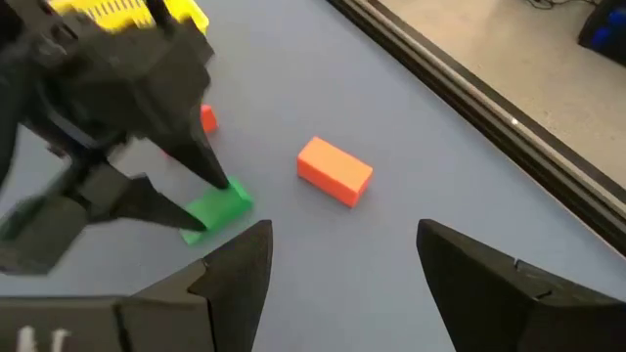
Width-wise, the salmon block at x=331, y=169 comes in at 3.8 centimeters.
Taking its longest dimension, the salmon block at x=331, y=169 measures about 6.3 centimeters.
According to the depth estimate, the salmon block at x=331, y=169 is 26.5 centimeters from the camera.
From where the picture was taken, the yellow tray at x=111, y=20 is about 35.2 centimeters away.
